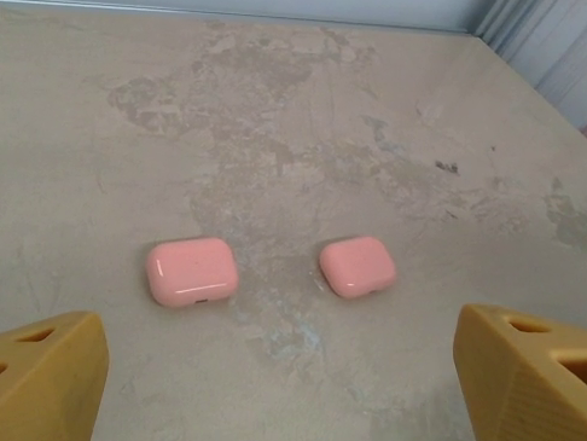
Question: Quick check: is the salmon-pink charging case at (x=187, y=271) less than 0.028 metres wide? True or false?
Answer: false

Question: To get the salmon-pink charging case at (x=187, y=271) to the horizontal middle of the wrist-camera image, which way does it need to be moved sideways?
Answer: right

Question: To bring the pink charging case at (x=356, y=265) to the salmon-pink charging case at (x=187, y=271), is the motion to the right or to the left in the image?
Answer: left

